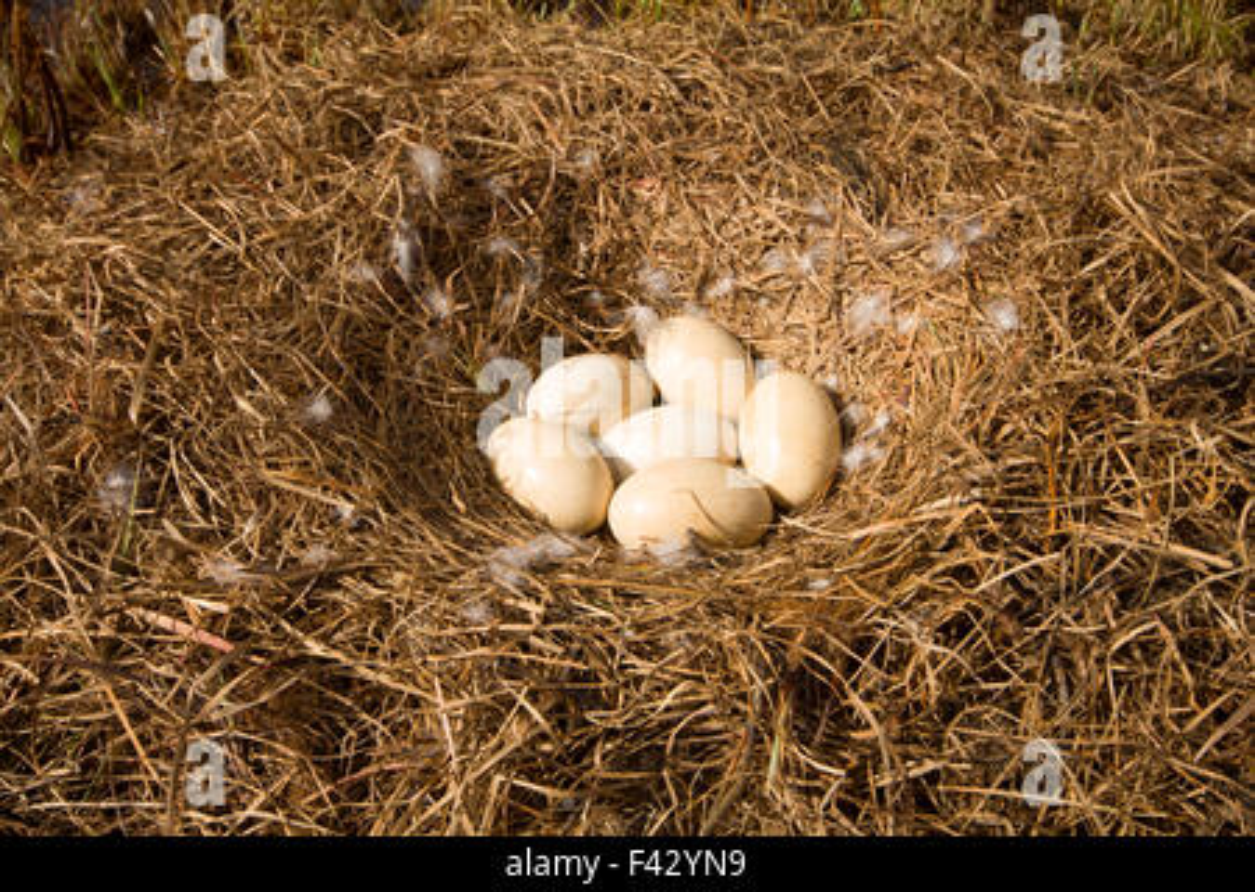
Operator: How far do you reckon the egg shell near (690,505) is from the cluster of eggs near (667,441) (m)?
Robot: 0.078 m
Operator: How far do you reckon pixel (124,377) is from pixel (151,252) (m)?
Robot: 0.107 m
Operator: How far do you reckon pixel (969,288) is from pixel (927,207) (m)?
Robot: 0.093 m
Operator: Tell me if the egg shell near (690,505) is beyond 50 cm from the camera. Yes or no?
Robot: yes
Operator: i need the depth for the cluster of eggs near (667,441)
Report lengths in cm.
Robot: 95.4 cm
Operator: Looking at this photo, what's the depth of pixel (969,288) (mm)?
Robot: 926 mm
